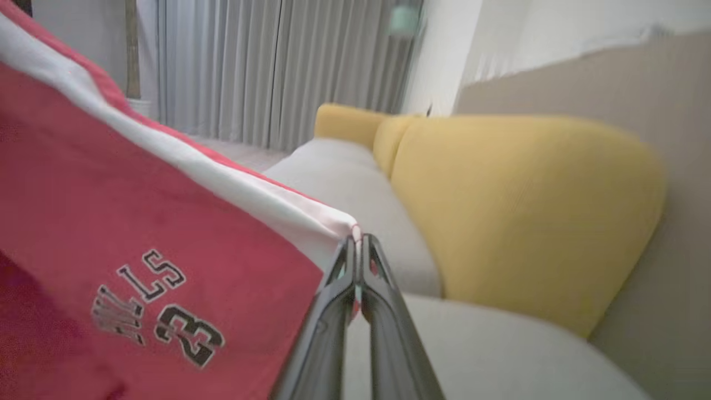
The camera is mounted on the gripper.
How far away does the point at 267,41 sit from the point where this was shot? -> The point at 267,41 sits about 3114 millimetres away.
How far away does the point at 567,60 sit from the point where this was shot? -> The point at 567,60 sits about 800 millimetres away.
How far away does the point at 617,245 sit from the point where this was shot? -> The point at 617,245 sits about 476 millimetres away.
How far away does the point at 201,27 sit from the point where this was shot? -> The point at 201,27 sits about 3034 millimetres away.
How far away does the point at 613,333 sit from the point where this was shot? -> The point at 613,333 sits about 537 millimetres away.
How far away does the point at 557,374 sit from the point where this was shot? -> The point at 557,374 sits about 305 millimetres away.
